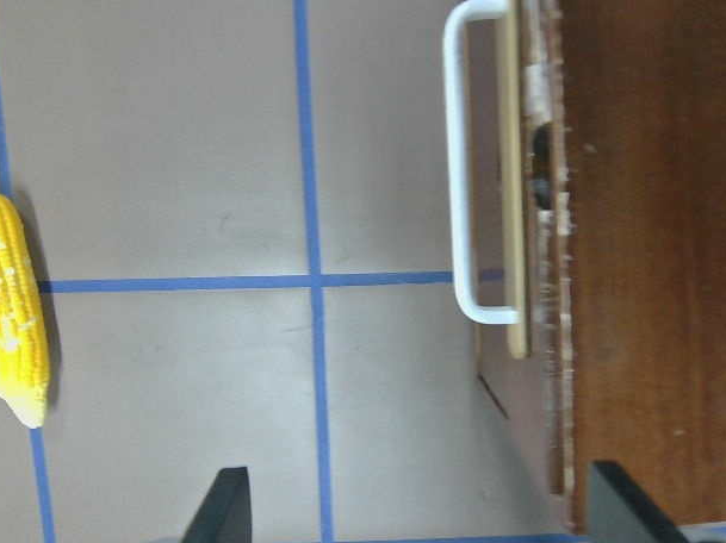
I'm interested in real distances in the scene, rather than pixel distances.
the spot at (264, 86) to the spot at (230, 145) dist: 53 millimeters
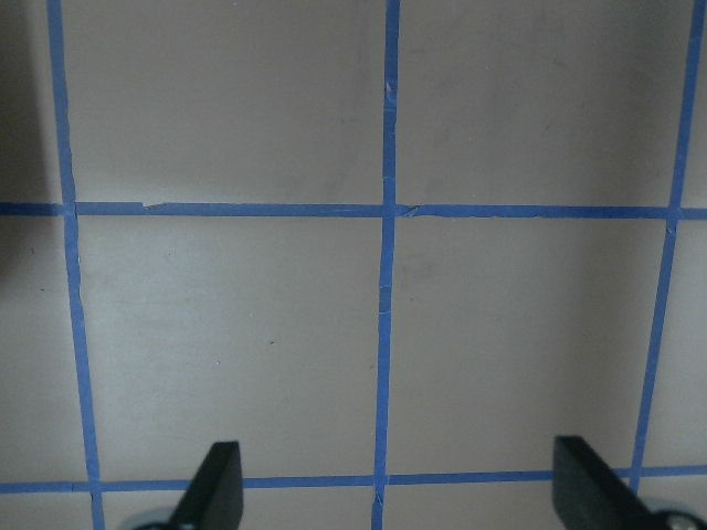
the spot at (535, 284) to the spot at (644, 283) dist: 96 millimeters
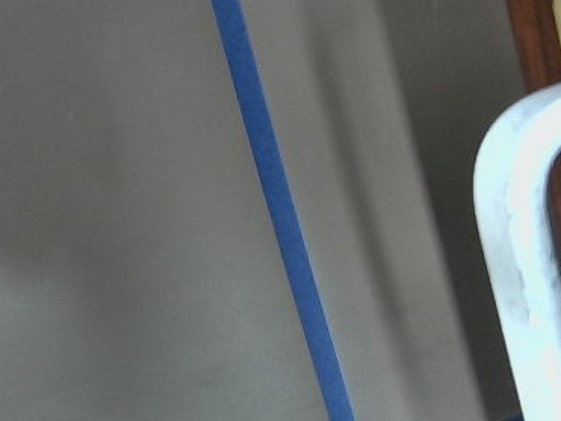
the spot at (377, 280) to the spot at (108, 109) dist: 122 millimeters
